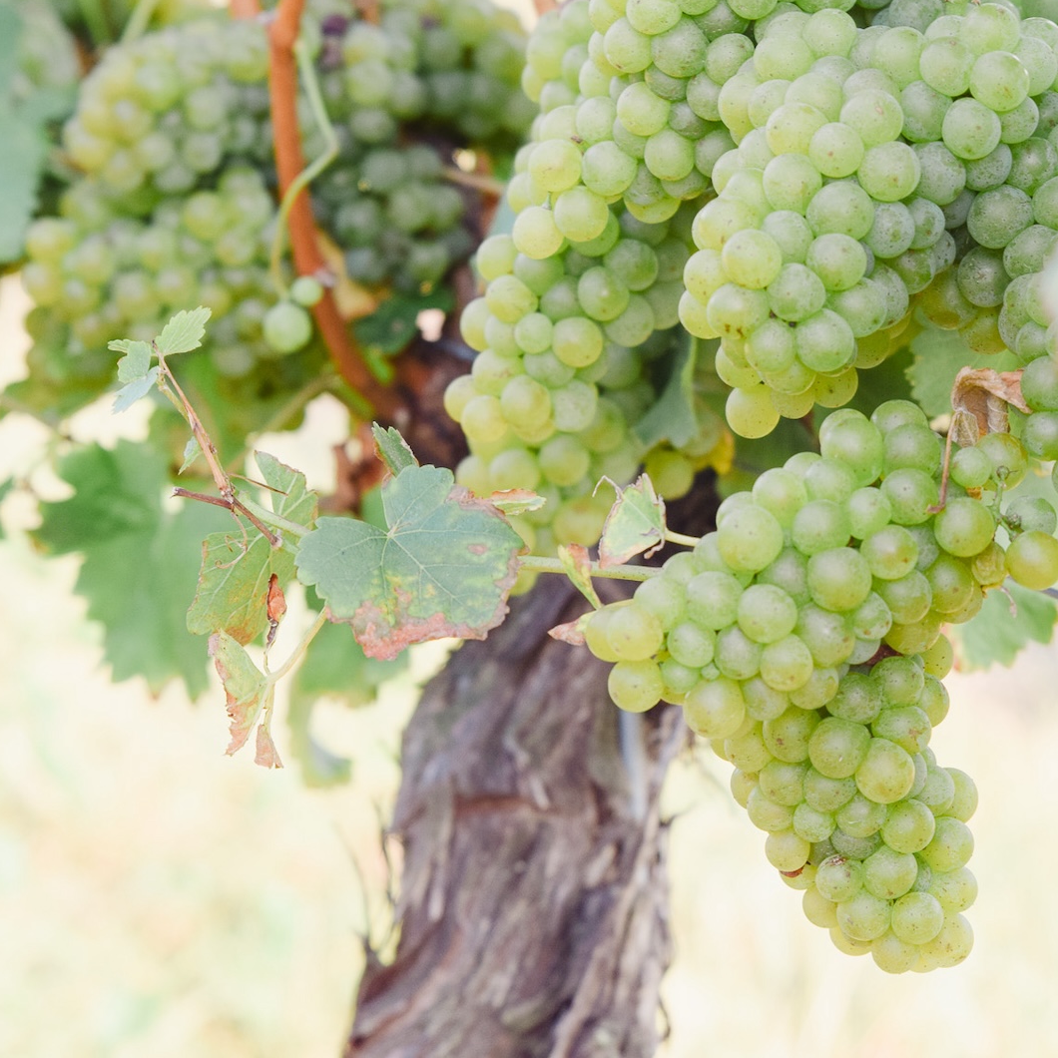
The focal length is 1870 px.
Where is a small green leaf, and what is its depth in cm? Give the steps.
Pixel: (414, 564)
Opposite edges: (305, 582), (520, 547)
Apparent size = sqrt((520 - 305)**2 + (582 - 547)**2) = 218 px
Real size ~ 5.7 cm
Depth = focal length * real size / apparent size = 1870 * 5.7 / 218 = 48.9 cm
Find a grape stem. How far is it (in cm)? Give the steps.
Pixel: (593, 572)
Opposite edges: (520, 562), (656, 574)
Apparent size = sqrt((656 - 520)**2 + (574 - 562)**2) = 137 px
Real size ~ 3.6 cm
Depth = focal length * real size / apparent size = 1870 * 3.6 / 137 = 49.1 cm
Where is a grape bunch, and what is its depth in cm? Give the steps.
Pixel: (832, 674)
Opposite edges: (820, 424), (886, 968)
Apparent size = sqrt((886 - 820)**2 + (968 - 424)**2) = 548 px
Real size ~ 13.6 cm
Depth = focal length * real size / apparent size = 1870 * 13.6 / 548 = 46.4 cm
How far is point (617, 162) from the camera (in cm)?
49.6
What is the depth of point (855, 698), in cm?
46.8
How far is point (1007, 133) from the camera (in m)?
0.46
